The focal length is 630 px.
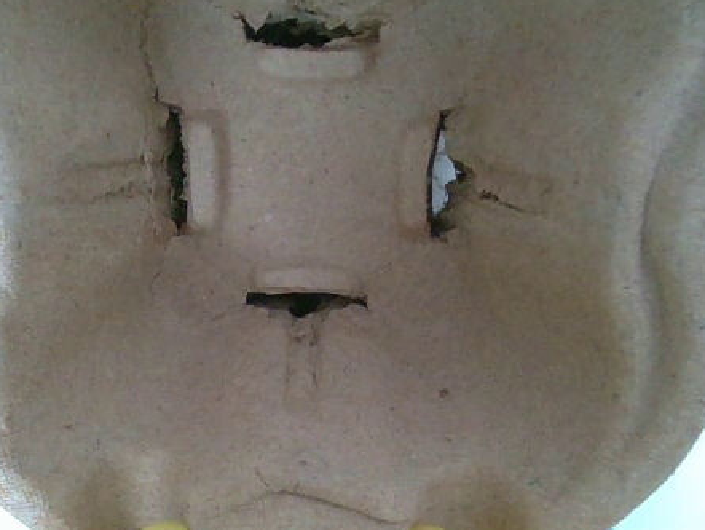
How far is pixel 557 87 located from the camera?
0.091m

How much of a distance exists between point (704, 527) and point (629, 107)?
0.469ft

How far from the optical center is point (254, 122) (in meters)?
0.115

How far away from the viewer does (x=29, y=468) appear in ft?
0.253

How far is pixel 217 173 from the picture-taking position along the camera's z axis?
0.118m

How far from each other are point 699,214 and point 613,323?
0.63 inches

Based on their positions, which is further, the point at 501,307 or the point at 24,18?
the point at 501,307

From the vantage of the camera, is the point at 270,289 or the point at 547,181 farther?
the point at 270,289

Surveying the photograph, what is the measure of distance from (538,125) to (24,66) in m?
0.071

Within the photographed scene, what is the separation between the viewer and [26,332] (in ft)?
0.265

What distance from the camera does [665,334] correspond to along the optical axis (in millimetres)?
79

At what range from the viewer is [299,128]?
0.379 ft

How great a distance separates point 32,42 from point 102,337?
0.043m

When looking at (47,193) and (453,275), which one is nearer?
(47,193)

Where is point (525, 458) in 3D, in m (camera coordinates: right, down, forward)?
(0.024, 0.027, 0.089)

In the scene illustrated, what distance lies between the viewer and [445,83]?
0.367 feet

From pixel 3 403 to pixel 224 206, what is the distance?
0.056 m

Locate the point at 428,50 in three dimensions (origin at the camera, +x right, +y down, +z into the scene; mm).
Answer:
(12, -35, 109)

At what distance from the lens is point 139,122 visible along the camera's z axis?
0.338ft

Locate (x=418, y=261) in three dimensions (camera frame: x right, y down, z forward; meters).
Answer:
(0.012, -0.001, 0.121)
